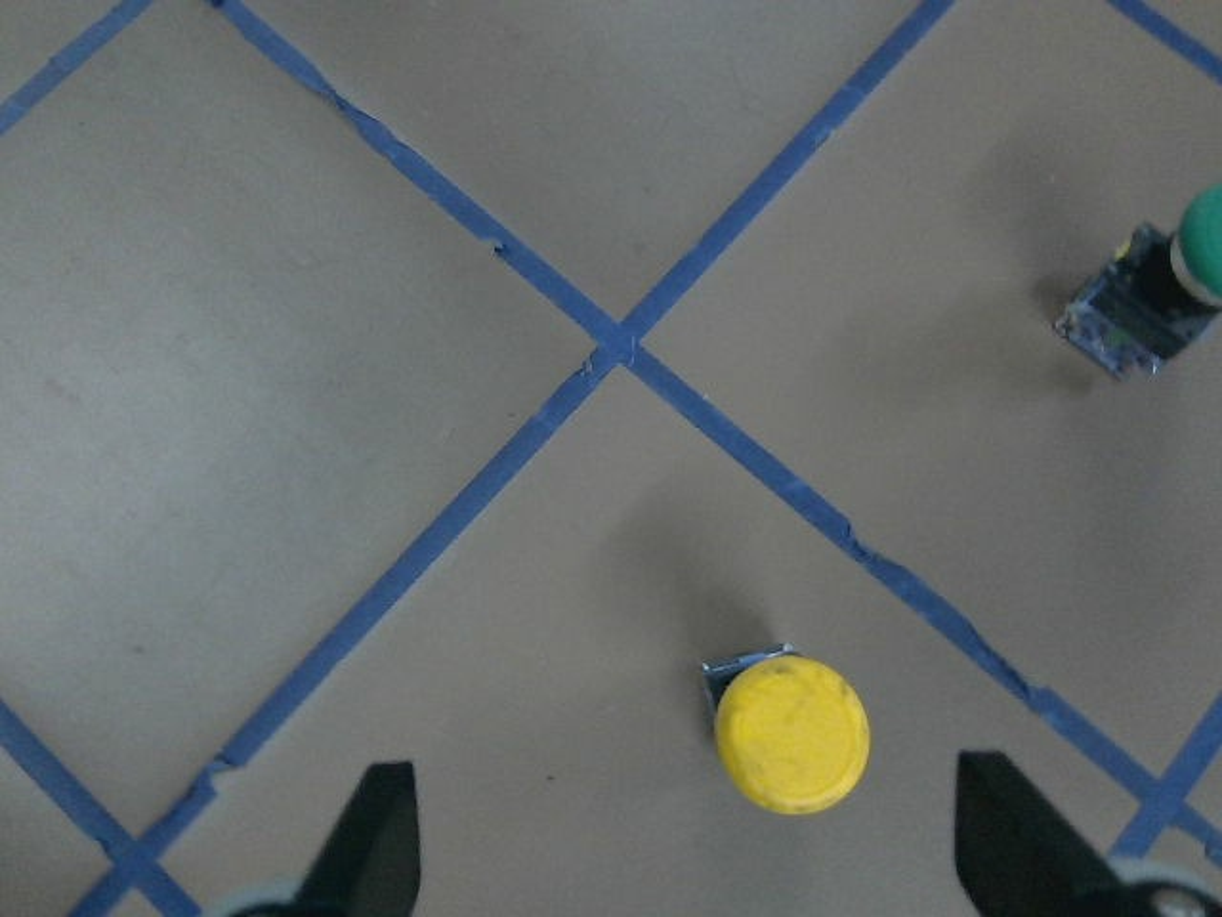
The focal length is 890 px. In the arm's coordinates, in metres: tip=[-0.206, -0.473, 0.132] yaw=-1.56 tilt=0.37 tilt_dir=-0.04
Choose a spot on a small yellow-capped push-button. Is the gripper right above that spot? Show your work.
Small yellow-capped push-button: pixel (791, 717)
Spot straight below the gripper: (647, 738)
Gap right in the picture ≈ 0.038 m
Gap up in the picture ≈ 0.008 m
Picture right, in the arm's axes = (cos(yaw), sin(yaw)) = (cos(-1.56), sin(-1.56)) = (0.011, -1.000)
Picture up, in the arm's axes = (-sin(yaw), cos(yaw)) = (1.000, 0.011)
Move = gap right × picture right + gap up × picture up = 0.038 × (0.011, -1.000) + 0.008 × (1.000, 0.011) = (0.008, -0.038) m
Target = tip + move = (-0.206, -0.473) + (0.008, -0.038) = (-0.198, -0.511) m
Distance to move = √(0.008² + (-0.038)²) = 0.039 m
Lined up (within 0.02 m)? 0.039 ≥ 0.02, so no
